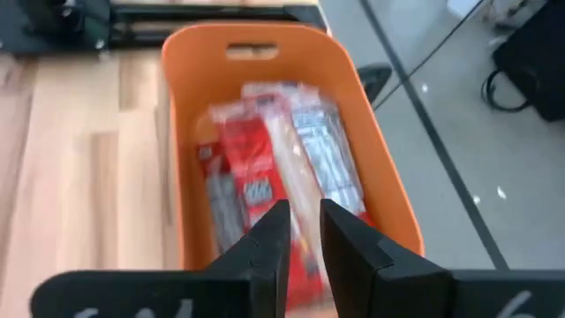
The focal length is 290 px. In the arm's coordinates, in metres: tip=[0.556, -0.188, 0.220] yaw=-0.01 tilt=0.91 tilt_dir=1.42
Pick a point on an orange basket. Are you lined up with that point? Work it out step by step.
Orange basket: at (264, 35)
Spot straight below the gripper: (250, 287)
Gap right in the picture ≈ -0.012 m, after correcting for the viewing angle (in raw pixels, the point is right of the landing spot)
Gap up in the picture ≈ 0.238 m
Picture right, in the arm's axes = (cos(yaw), sin(yaw)) = (cos(-0.01), sin(-0.01)) = (1.000, -0.010)
Picture up, in the arm's axes = (-sin(yaw), cos(yaw)) = (0.010, 1.000)
Move = gap right × picture right + gap up × picture up = -0.012 × (1.000, -0.010) + 0.238 × (0.010, 1.000) = (-0.010, 0.238) m
Target = tip + move = (0.556, -0.188) + (-0.010, 0.238) = (0.546, 0.050) m
Distance to move = √((-0.010)² + 0.238²) = 0.238 m
Lined up (within 0.02 m)? 0.238 ≥ 0.02, so no
